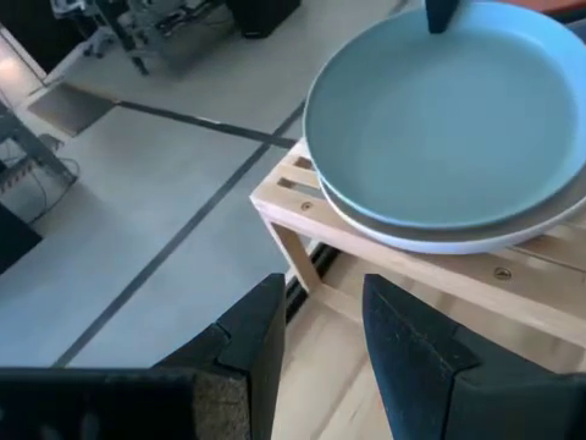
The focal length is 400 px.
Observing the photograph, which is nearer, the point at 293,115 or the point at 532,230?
the point at 532,230

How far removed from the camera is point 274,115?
2451 mm

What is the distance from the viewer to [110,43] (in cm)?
444.8

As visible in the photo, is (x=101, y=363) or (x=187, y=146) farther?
(x=187, y=146)

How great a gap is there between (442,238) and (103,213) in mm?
2437

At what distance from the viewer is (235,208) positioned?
6.462 ft

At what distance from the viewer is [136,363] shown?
1.53 m

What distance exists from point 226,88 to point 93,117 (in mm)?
1225

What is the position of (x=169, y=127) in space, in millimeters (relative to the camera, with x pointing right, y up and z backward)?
(-876, 651, -2792)

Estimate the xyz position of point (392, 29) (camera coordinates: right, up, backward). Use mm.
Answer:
(75, 144, -298)

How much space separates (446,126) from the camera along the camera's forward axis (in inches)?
10.79

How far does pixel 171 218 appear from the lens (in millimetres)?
2082

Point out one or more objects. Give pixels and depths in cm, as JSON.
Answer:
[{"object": "off-white plate", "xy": [584, 183], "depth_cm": 21.3}]

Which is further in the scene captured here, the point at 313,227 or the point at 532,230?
the point at 313,227

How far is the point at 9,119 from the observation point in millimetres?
2394

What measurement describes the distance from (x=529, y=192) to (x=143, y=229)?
2096mm

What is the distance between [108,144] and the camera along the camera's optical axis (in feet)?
9.60

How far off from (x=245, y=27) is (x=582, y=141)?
368.1 centimetres
